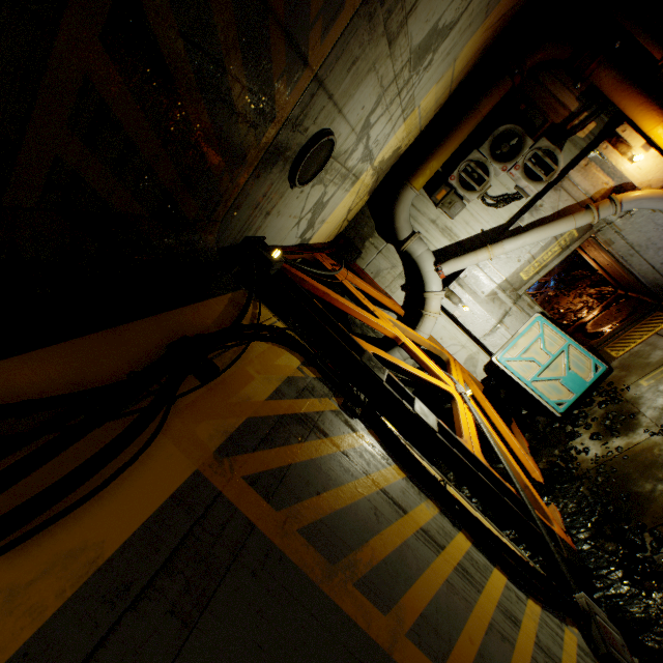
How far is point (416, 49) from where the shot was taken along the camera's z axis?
4.39m

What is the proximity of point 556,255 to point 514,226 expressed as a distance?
1.42 m

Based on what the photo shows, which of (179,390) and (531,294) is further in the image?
(531,294)

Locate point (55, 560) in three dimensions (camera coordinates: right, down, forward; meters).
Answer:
(-1.09, 0.91, 1.31)

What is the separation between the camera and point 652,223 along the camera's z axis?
7242 millimetres

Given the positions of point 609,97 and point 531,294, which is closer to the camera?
point 609,97

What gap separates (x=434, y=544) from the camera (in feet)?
9.70

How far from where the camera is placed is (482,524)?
3.58 meters

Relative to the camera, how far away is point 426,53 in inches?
186

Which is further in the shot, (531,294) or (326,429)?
(531,294)

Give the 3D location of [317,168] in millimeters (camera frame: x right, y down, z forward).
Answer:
(-194, -2267, 4605)

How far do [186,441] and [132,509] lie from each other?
0.48 meters

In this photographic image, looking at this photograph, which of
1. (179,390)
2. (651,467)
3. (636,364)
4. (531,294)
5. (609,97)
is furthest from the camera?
(531,294)

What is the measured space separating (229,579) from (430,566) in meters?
1.82

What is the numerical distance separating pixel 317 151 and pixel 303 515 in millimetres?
4050

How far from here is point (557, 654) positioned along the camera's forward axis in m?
3.03

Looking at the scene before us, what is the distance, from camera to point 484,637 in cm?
257

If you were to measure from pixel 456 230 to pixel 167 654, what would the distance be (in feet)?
29.8

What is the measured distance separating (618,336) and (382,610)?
9537mm

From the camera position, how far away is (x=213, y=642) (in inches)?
57.6

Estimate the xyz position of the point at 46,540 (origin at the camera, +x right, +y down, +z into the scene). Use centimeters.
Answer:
(-115, 84, 134)

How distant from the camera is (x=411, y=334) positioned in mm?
8133

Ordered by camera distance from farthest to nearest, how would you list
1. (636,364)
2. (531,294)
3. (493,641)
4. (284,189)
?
1. (531,294)
2. (636,364)
3. (284,189)
4. (493,641)
